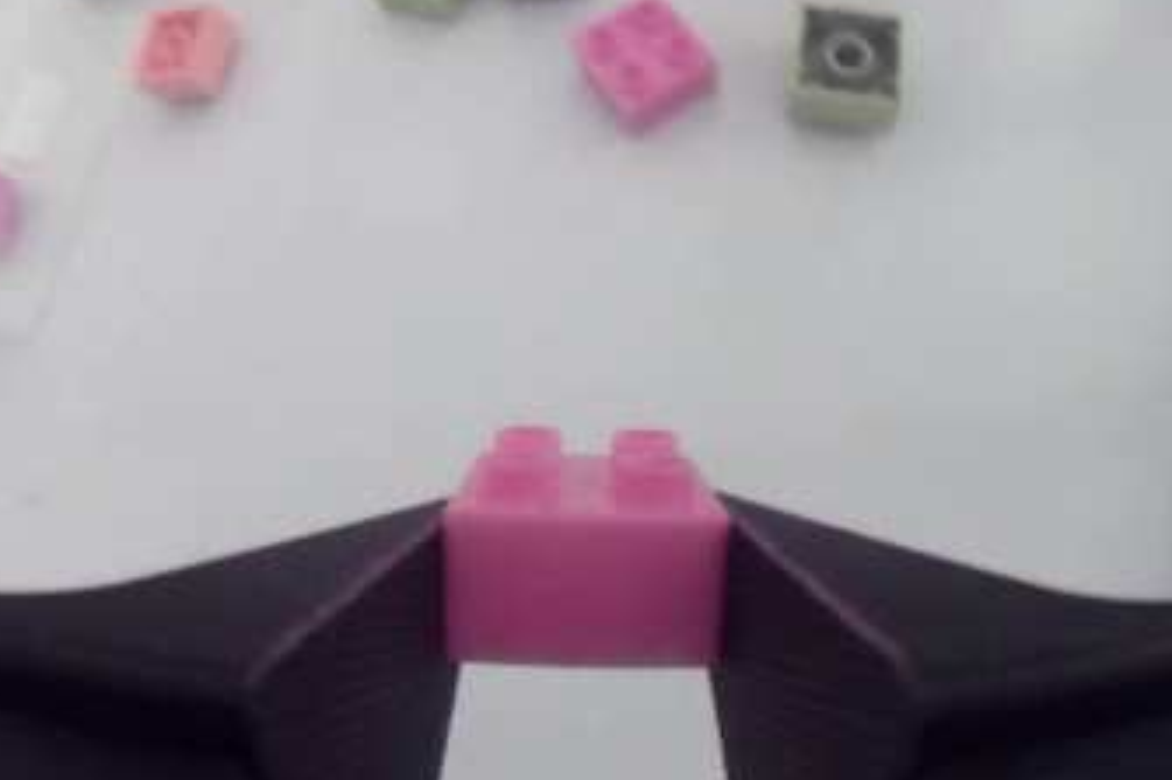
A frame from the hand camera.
distance from camera to the pink brick near column 652, row 64? Answer: 22.1 centimetres
Tell me if the pink brick near column 652, row 64 would slide into a 1 centimetre opening without touching the sides. Reply YES or NO. Answer: NO
